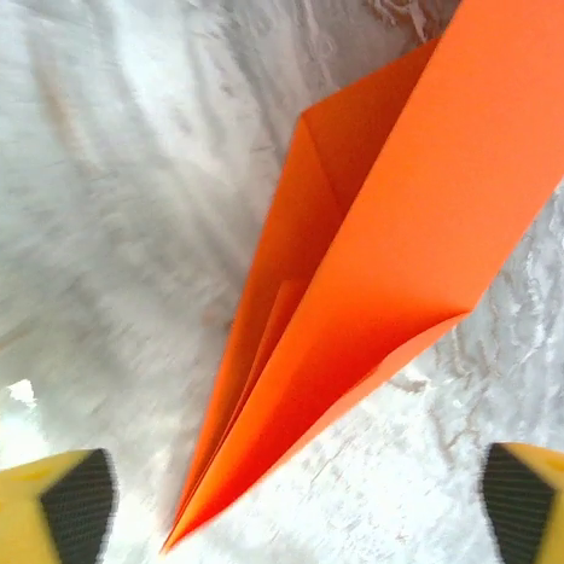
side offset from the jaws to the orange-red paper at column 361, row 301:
16 mm right.
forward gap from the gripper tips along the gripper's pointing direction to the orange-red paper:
37 mm.
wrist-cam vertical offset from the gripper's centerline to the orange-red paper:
19 mm up.
